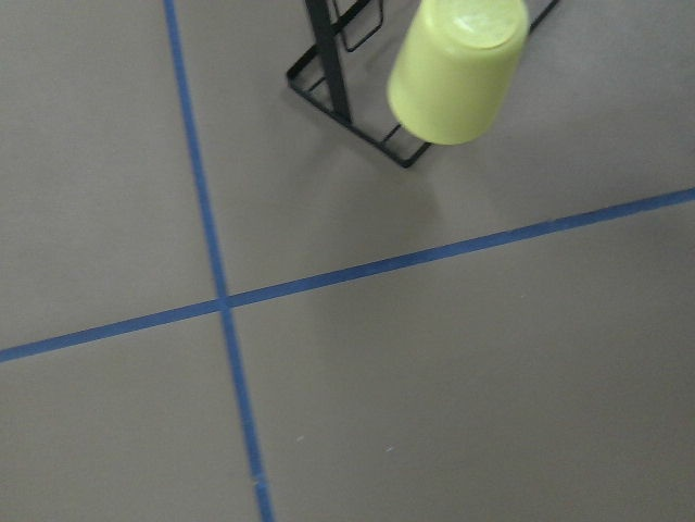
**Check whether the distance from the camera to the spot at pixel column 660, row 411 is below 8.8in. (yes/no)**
No

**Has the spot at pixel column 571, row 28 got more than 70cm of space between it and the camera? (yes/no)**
No

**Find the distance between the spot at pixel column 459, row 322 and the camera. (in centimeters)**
About 38.7cm

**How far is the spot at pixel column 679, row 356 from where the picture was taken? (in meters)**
About 0.368m

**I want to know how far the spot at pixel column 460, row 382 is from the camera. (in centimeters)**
About 37.7cm

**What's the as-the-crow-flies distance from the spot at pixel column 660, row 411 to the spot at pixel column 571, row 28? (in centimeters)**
About 32.1cm

